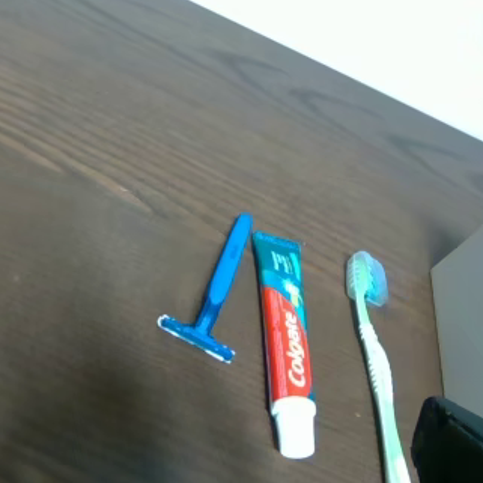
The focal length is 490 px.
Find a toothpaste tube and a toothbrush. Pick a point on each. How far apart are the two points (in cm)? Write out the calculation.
Toothpaste tube: pixel (277, 252), depth ≈ 31.6 cm
Toothbrush: pixel (367, 289), depth ≈ 32.4 cm
Gap across the image ≈ 6.7 cm
Depth gap = 32.4 − 31.6 = 0.8 cm
Distance = √(gap across the image² + depth gap²) = √(6.7² + 0.8²) = 6.7 cm
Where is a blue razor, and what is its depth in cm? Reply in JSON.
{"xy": [193, 334], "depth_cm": 26.1}
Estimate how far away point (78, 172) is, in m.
0.32
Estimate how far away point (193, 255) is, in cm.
30.5
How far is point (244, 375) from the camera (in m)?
0.26
